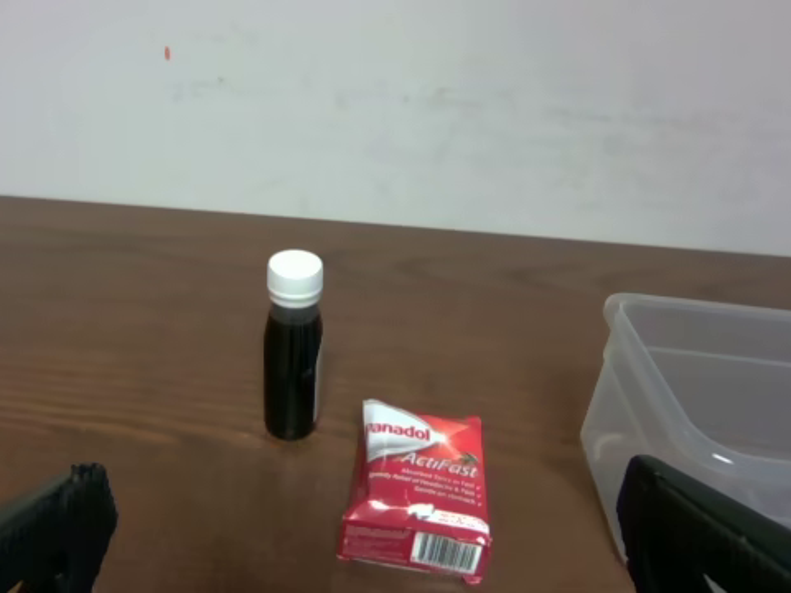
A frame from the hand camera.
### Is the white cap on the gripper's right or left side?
Left.

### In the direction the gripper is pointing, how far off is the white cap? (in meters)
Roughly 0.189 m ahead of the tips.

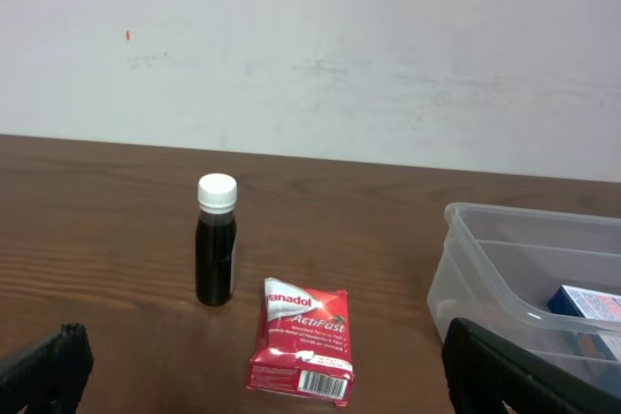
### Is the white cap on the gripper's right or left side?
Left.

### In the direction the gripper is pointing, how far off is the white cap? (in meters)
Roughly 0.189 m ahead of the tips.

